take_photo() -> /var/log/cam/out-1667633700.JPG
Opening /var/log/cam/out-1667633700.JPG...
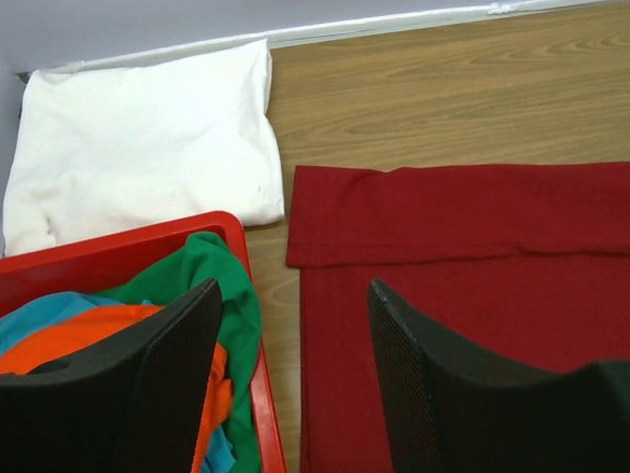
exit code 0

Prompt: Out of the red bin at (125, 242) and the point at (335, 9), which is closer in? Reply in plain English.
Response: The red bin at (125, 242), I think.

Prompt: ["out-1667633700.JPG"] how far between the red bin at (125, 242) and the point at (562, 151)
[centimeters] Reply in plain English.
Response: About 42.4 cm.

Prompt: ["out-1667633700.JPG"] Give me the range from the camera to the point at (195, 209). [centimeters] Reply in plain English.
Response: 38.7 cm from the camera.

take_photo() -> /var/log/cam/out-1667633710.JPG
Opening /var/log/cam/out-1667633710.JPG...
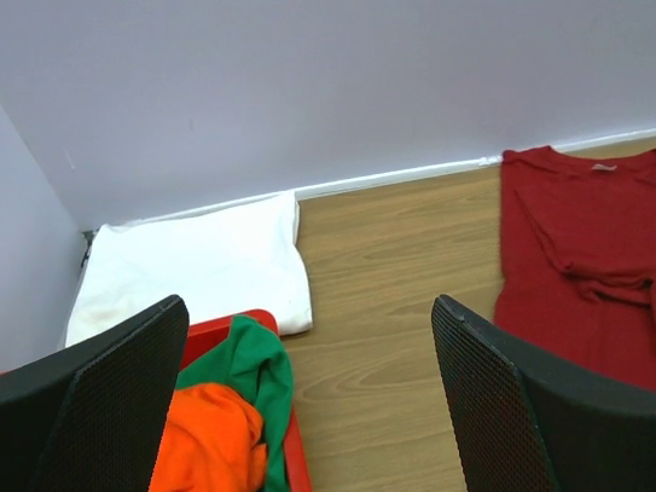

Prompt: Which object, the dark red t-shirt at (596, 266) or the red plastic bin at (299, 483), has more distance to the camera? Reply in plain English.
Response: The dark red t-shirt is more distant.

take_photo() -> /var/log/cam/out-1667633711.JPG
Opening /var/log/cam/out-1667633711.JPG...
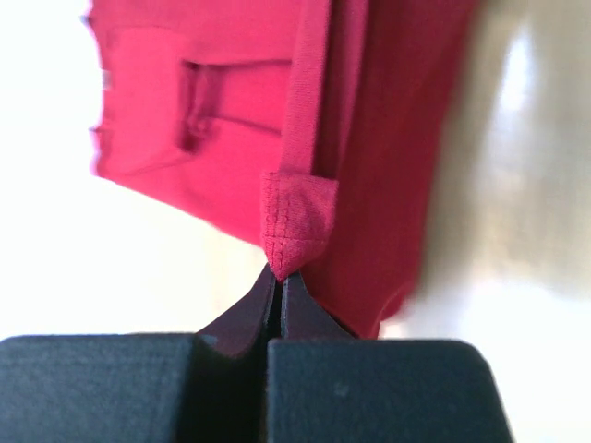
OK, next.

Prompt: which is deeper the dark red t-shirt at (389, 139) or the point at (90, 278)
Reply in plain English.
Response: The more distant is the point at (90, 278).

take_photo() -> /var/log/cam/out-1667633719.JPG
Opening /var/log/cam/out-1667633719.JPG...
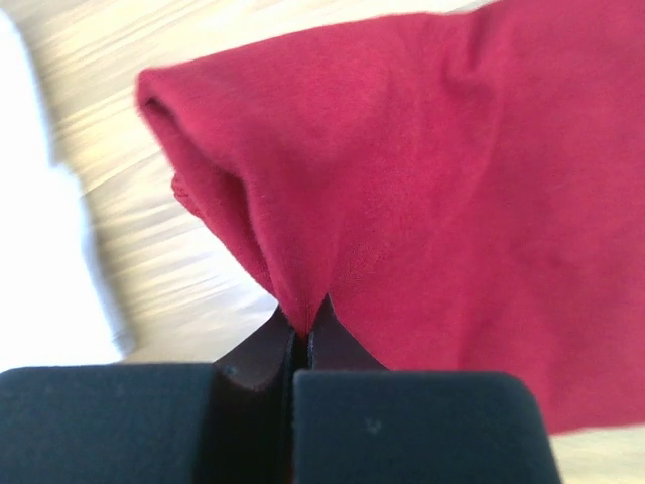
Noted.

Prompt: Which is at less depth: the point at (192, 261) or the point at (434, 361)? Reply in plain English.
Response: the point at (434, 361)

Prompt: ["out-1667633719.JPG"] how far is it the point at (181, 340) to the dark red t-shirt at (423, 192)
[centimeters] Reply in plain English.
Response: That's roughly 17.8 cm.

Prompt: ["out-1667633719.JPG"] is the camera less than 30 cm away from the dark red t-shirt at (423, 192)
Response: yes

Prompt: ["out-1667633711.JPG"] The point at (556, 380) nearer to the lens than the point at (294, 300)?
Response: no

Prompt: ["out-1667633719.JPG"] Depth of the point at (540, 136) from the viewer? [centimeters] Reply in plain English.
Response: Somewhere near 19.0 cm.

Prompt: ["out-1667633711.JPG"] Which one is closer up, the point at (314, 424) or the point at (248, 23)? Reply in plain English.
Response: the point at (314, 424)

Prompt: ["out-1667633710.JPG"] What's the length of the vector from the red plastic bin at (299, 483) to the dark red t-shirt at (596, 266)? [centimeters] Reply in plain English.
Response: approx 40.4 cm

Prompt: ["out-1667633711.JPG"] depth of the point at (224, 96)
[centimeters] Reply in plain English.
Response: That's 32.7 cm.

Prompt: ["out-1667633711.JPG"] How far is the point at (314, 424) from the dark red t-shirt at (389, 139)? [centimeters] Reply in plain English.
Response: About 15.5 cm, straight-line.

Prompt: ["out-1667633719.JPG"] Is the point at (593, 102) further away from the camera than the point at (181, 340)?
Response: no

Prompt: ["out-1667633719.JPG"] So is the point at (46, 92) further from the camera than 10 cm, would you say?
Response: yes

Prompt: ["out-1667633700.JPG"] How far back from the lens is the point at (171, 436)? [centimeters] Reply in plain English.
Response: 9.6 cm, roughly.

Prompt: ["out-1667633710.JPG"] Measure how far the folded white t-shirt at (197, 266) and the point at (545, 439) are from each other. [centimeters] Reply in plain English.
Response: roughly 53.0 cm

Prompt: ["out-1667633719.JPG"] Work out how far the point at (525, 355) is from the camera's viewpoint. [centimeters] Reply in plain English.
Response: Around 20.5 cm.

